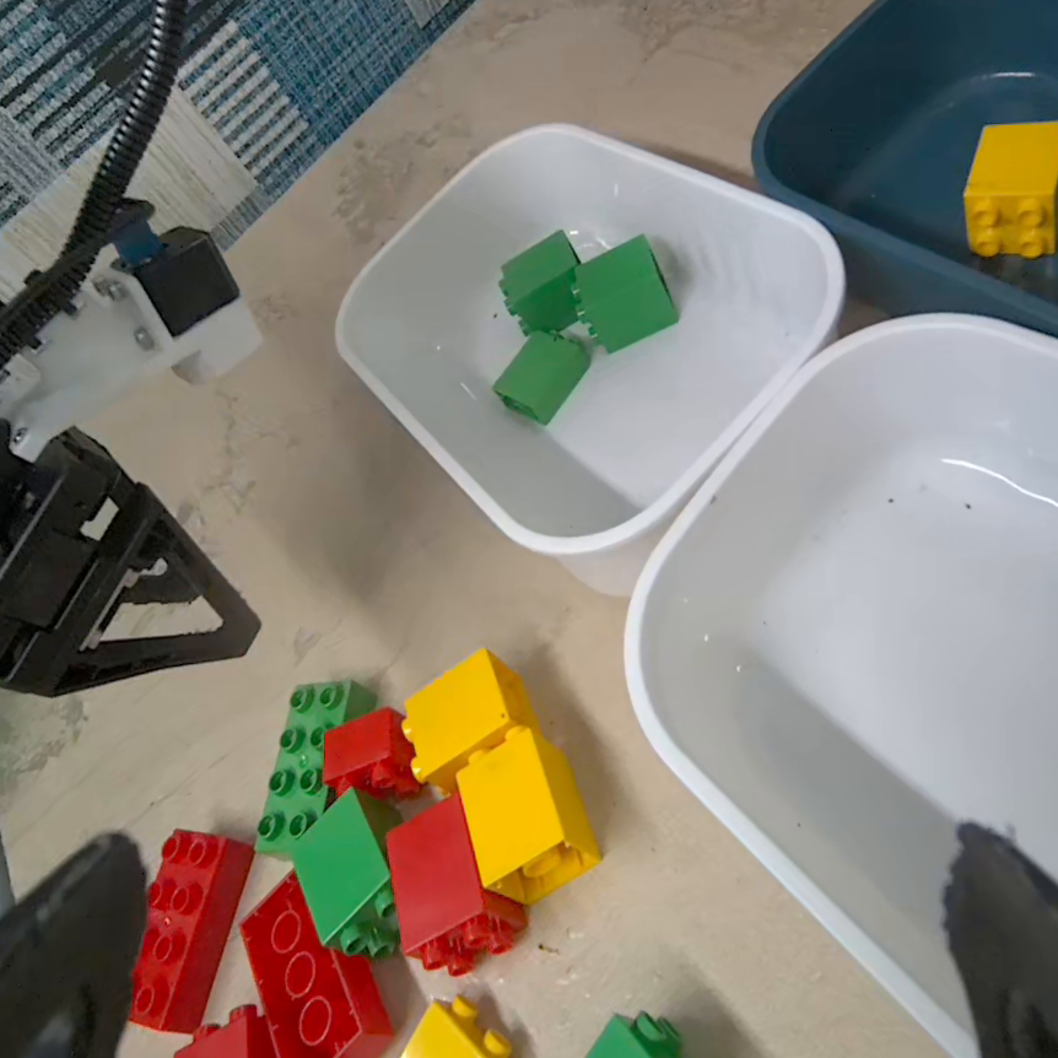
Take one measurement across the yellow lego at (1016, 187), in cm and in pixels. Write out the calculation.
Physical span ≈ 4.9 cm
Edge pixels: (1015, 251), (1019, 124)
Span in pixels = √((1019 - 1015)² + (251 - 124)²) = 127 px
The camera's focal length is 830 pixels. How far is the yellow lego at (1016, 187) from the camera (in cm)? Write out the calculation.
Distance = focal length · physical span / span in pixels = 830 · 4.9 / 127 = 32.0 cm
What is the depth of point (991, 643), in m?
0.270
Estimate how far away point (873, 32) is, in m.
0.377
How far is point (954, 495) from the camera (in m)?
0.301
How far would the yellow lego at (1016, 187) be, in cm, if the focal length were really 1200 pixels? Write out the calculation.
Distance = focal length · physical span / span in pixels = 1200 · 4.9 / 127 = 46.3 cm
